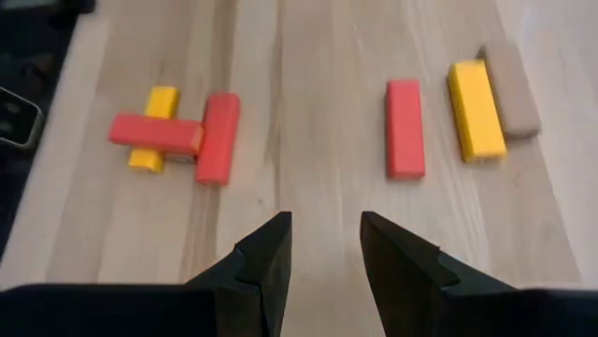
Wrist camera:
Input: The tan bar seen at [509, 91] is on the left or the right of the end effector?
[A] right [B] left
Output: A
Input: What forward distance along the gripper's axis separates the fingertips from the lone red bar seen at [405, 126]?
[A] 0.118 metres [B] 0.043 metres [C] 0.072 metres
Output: A
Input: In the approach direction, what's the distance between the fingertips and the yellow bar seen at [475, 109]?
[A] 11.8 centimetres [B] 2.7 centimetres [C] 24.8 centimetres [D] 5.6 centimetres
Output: A
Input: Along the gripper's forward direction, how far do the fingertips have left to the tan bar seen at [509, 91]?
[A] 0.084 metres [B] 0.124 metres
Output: B
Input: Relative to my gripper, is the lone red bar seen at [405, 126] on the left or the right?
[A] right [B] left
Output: A
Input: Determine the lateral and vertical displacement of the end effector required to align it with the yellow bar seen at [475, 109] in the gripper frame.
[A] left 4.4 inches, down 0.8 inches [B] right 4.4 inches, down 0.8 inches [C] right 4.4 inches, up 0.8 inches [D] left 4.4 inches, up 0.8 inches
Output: C
